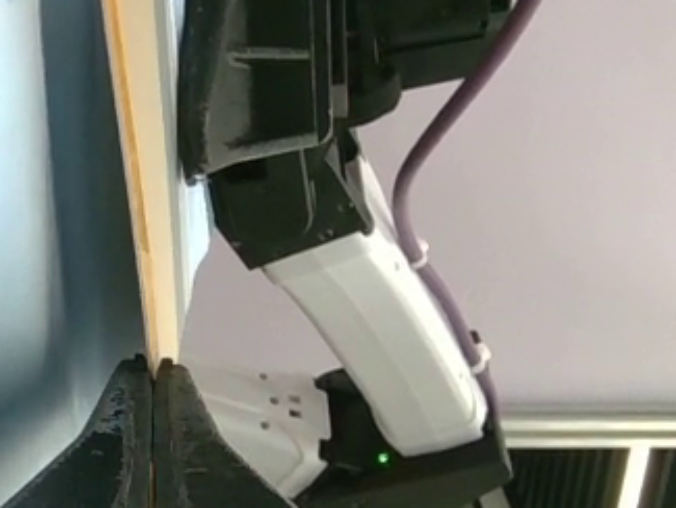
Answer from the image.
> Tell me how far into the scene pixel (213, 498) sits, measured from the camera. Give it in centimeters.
approx. 8.8 cm
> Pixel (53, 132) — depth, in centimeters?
approx. 11.9 cm
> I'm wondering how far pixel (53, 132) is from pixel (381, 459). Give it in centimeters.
approx. 43.0 cm
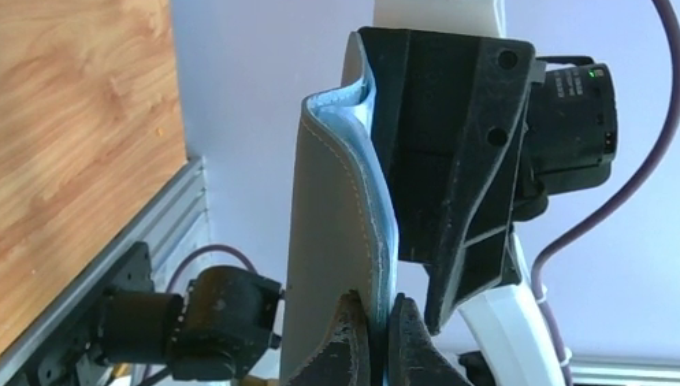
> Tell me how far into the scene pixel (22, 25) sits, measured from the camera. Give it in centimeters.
approx. 41.0 cm
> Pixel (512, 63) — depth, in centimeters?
approx. 24.0 cm
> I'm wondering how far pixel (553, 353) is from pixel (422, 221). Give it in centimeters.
approx. 27.7 cm
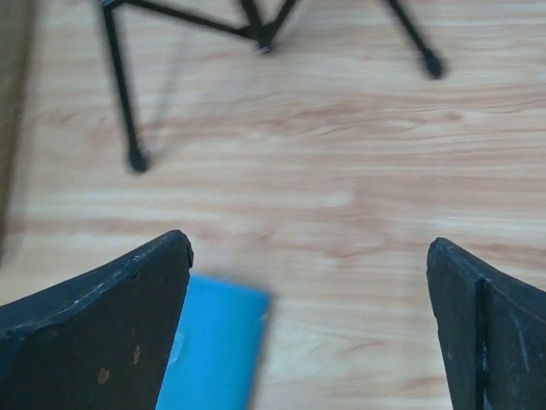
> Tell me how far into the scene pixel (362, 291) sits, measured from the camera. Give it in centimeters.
approx. 32.3 cm
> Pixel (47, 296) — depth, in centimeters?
approx. 10.1 cm
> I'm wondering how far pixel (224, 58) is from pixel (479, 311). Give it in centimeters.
approx. 39.2 cm
